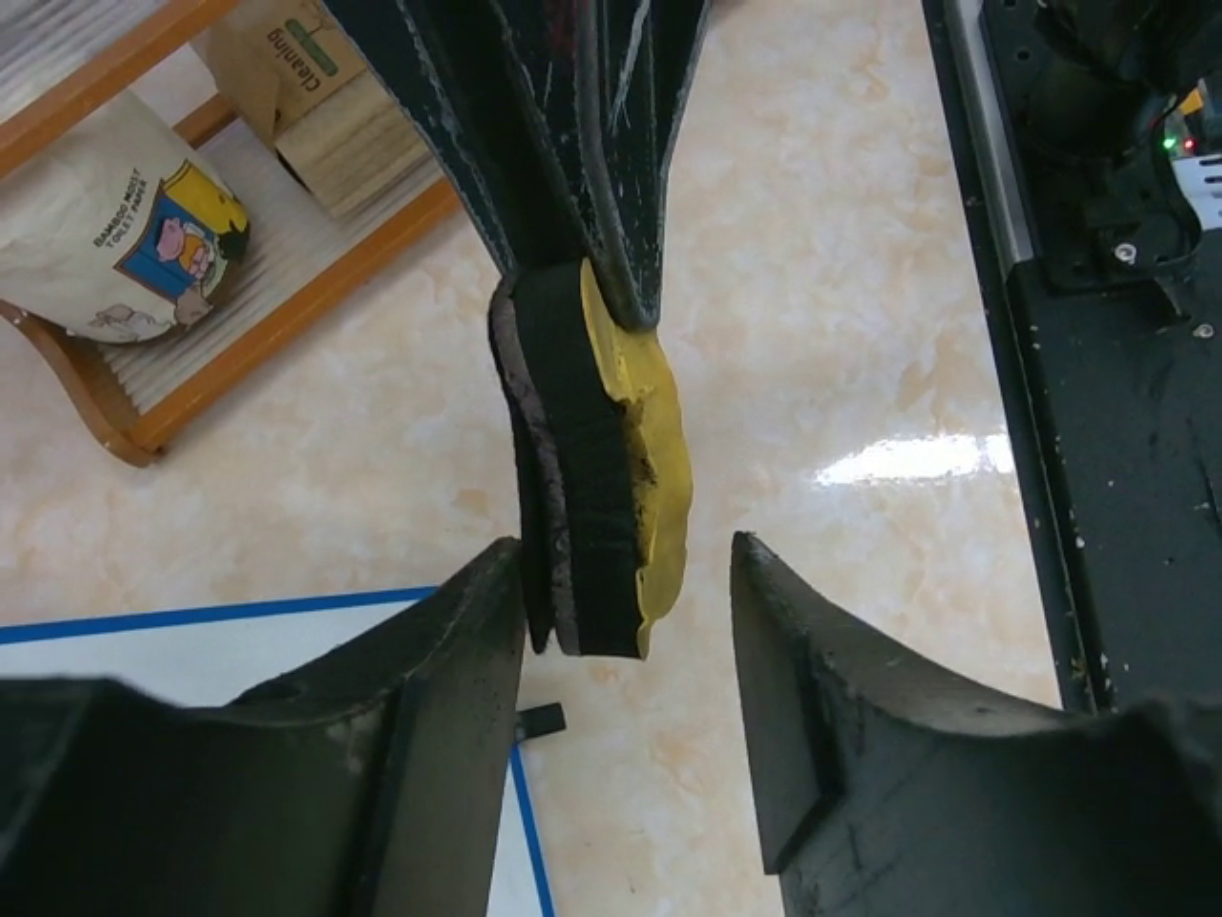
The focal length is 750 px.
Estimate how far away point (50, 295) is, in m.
0.365
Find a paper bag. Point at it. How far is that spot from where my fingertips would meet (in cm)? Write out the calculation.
Where the fingertips would meet: at (625, 556), depth ≈ 14.9 cm
Paper bag: at (123, 230), depth ≈ 35.8 cm
Forward = object depth - fingertip depth = 35.8 - 14.9 = 20.9 cm
Right of the fingertips ≈ -24.3 cm
Down from the fingertips ≈ -13.1 cm
Total distance = √(forward² + right² + down²) = √(20.9² + (-24.3)² + (-13.1)²) = 34.6 cm
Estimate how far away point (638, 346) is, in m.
0.132
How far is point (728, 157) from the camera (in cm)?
44.2
